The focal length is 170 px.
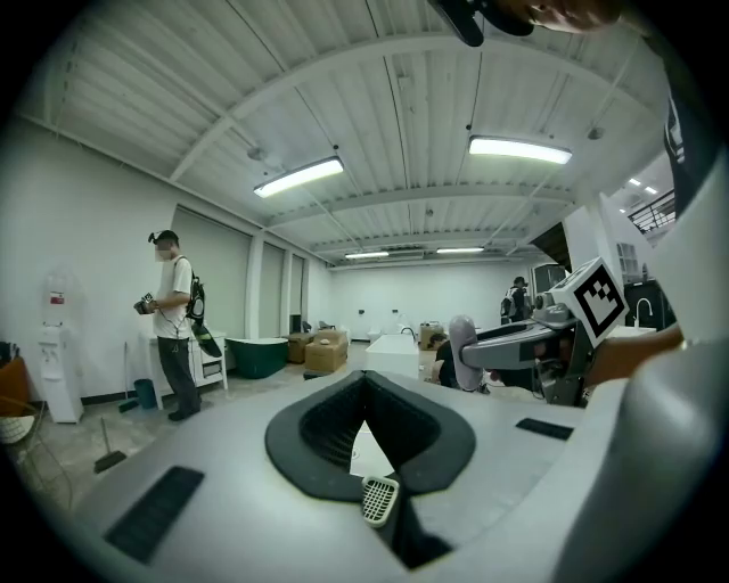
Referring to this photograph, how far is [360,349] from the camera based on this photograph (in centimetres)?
462.8

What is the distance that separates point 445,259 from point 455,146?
3.483 metres

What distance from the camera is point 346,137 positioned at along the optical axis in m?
1.471

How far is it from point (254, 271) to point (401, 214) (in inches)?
120.87

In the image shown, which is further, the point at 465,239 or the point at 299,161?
the point at 465,239

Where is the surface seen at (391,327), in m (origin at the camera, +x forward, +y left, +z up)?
(5.113, -0.897, -1.193)

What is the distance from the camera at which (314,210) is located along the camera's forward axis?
9.172 ft

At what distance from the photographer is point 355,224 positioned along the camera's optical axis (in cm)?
357.1

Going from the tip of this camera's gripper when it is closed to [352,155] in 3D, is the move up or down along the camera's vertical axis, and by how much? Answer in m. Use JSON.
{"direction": "up", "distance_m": 1.629}

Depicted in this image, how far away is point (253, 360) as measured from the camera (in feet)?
7.566

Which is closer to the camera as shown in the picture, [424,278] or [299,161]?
[299,161]

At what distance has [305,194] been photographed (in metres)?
2.462

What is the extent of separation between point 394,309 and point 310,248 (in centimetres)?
302.0

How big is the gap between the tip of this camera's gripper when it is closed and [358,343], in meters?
5.508

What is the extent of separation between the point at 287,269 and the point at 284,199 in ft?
6.079

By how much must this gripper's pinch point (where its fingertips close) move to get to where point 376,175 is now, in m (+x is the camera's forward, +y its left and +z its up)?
(1.987, -0.192, 1.590)

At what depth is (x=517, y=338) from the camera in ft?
0.406

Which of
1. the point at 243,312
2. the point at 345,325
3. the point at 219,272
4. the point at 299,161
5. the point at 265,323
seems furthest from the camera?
the point at 345,325

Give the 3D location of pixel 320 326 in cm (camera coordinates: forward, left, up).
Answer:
(510.8, 125.7, -116.3)

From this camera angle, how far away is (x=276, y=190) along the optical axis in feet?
5.928

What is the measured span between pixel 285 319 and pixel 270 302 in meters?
0.558

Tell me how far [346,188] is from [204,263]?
2.540m

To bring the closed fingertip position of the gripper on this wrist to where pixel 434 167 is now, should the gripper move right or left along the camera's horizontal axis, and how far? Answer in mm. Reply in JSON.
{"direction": "right", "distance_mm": 931}

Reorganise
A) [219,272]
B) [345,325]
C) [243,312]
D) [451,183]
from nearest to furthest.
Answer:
[451,183] → [219,272] → [243,312] → [345,325]

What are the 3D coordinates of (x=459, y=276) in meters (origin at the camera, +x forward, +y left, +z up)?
(4.621, -2.856, 0.357)

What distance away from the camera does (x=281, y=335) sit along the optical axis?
387.4 centimetres
